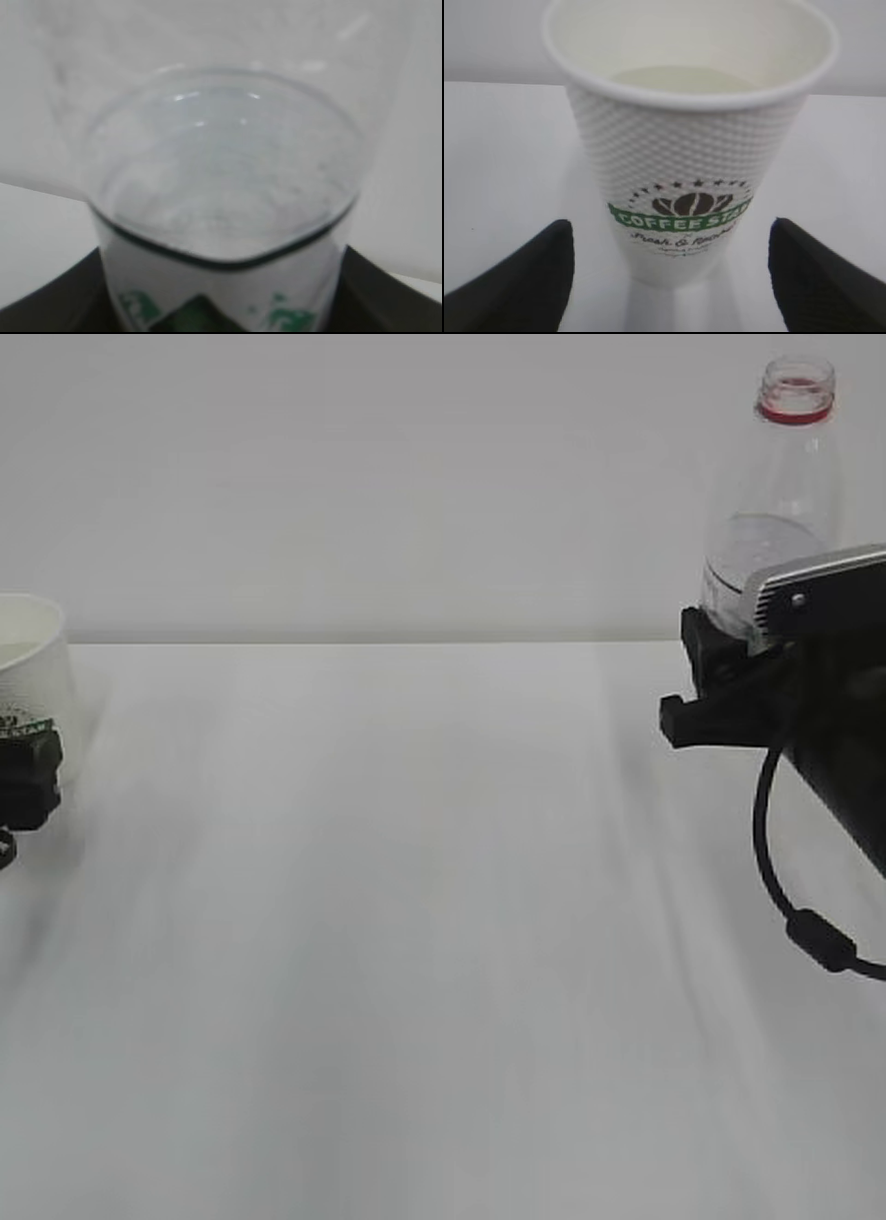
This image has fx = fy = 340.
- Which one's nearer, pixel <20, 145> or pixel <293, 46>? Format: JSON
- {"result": "pixel <293, 46>"}
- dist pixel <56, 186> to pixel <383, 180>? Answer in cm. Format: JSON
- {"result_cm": 34.1}
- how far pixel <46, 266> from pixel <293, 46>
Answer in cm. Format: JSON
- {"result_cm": 27.6}
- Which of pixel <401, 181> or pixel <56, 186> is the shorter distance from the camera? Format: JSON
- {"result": "pixel <401, 181>"}
